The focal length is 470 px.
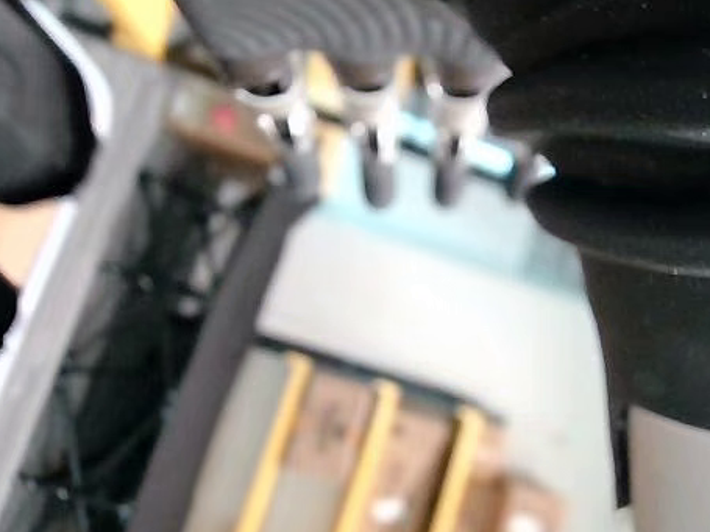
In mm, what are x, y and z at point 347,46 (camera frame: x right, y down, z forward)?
(-1, -48, 108)

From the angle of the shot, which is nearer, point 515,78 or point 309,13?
point 515,78

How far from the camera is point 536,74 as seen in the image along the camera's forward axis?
0.067 meters

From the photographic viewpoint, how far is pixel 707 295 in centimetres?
6.6

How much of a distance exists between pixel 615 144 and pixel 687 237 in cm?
1.6

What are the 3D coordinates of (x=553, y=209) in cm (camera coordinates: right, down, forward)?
(3.3, -0.9, 7.7)

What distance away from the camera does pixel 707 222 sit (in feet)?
0.189

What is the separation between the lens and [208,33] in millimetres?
106

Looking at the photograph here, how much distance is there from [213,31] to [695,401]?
4.47 inches

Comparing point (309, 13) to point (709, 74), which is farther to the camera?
point (309, 13)

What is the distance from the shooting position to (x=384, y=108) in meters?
0.130

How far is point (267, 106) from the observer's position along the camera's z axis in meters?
0.126

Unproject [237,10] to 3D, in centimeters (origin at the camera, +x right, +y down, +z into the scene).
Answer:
(-2.3, -5.0, 10.0)

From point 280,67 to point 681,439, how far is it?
0.364ft

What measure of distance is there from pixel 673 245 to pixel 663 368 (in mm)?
24

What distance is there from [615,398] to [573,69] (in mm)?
65

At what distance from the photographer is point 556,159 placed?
7.5 centimetres

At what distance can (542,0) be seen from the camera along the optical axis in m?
0.065

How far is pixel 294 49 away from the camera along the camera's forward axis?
4.34 inches

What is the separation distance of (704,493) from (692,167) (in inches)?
2.07
